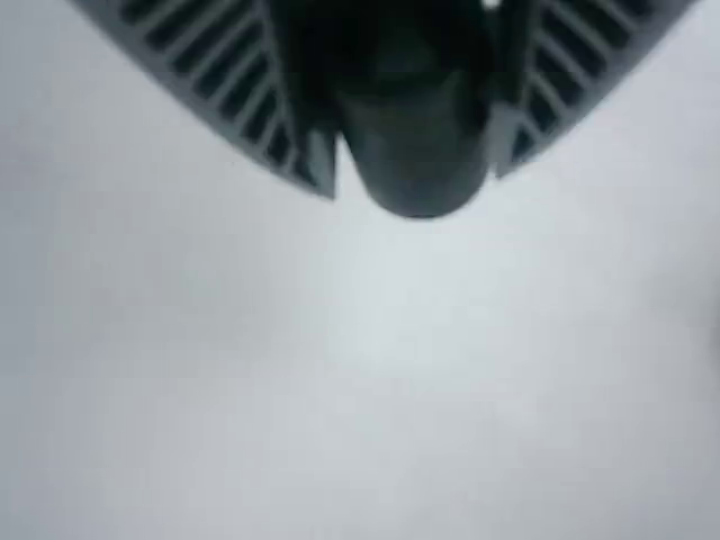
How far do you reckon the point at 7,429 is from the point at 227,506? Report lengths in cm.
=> 10.1 cm
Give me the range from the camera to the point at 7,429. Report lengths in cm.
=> 21.4 cm
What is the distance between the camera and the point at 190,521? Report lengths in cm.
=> 20.4 cm
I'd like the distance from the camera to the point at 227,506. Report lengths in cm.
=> 20.4 cm
